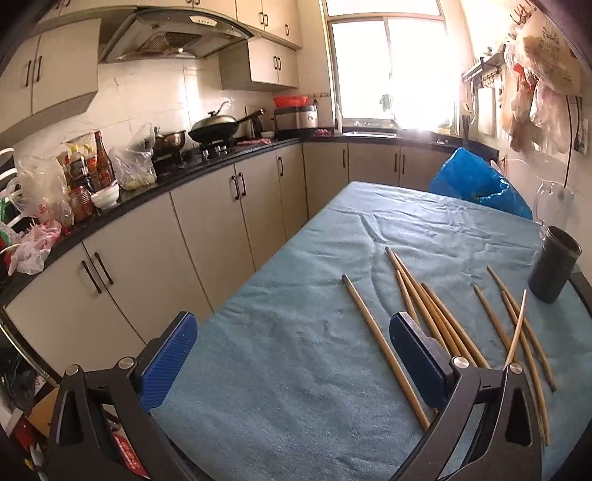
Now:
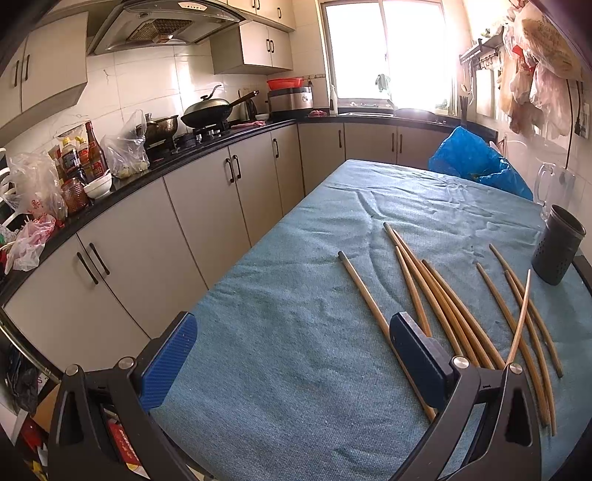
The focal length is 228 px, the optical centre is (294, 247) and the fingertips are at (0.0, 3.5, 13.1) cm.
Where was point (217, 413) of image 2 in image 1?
[225, 424]
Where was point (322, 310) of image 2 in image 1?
[327, 331]
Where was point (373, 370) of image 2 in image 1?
[373, 386]
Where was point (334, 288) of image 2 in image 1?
[338, 309]
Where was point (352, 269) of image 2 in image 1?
[355, 291]
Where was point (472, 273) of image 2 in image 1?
[469, 295]
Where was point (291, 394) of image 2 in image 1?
[296, 407]
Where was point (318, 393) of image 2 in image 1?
[322, 407]
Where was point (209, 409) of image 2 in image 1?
[218, 420]
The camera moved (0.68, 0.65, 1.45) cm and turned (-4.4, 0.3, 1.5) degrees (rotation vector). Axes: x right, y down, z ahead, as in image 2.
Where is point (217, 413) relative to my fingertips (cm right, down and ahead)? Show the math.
In image 1: (225, 424)
Lens distortion: too large to triangulate
Depth by eye ≈ 13.8 cm
Right of the camera ≈ -6.1 cm
Down from the camera ≈ 13.2 cm
Offset = (right, down, depth) − fingertips = (-6.1, 13.2, 13.8) − (0.0, 3.5, 13.1) = (-6.1, 9.7, 0.7) cm
Between the fingers? no
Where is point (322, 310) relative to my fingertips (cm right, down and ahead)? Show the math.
In image 1: (327, 331)
Lens distortion: small
Corrected for the turn = (327, 331) rotated by (4.4, -0.3, -1.5) degrees = (327, 311)
Parallax in x = 327 − 322 = 5 px, too small to triangulate
Depth by eye ≈ 21.9 cm
Right of the camera ≈ 2.9 cm
Down from the camera ≈ 6.3 cm
Offset = (right, down, depth) − fingertips = (2.9, 6.3, 21.9) − (0.0, 3.5, 13.1) = (2.9, 2.8, 8.8) cm
Between the fingers? no
